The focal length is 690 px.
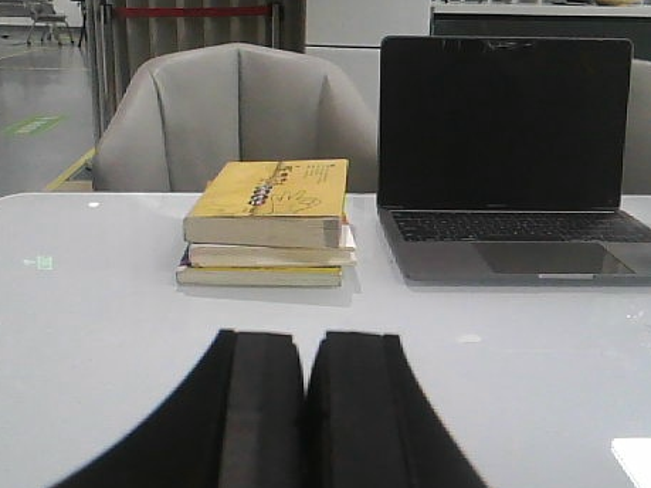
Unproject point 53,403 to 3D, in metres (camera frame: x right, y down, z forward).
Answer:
(-0.182, 0.106, 0.465)

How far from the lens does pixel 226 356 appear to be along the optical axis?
0.11 meters

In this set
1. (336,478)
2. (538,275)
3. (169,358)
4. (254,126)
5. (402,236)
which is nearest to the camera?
(336,478)

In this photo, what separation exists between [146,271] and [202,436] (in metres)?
0.61

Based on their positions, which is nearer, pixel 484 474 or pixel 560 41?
pixel 484 474

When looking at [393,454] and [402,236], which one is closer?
[393,454]

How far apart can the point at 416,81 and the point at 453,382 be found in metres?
0.43

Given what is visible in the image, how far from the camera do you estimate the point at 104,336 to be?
0.55 meters

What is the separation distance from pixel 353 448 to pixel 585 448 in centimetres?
40.2

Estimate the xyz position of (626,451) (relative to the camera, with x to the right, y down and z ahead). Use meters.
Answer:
(0.184, 0.127, 0.438)

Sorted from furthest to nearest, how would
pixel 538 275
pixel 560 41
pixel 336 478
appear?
1. pixel 560 41
2. pixel 538 275
3. pixel 336 478

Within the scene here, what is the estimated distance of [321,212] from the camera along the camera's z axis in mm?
642

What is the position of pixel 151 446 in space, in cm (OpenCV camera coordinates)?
(-2.0, 2.4, 8.2)

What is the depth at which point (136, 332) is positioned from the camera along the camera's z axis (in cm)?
56.1

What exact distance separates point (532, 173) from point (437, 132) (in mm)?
128

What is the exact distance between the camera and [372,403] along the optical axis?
0.10 m

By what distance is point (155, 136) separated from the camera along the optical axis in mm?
1120

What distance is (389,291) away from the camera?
647 millimetres

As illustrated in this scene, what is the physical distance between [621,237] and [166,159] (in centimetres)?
70.5

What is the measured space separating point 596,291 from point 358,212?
0.31m

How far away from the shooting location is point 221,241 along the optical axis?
0.64m

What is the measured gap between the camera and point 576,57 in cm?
83.0

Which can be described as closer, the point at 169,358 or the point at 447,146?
the point at 169,358
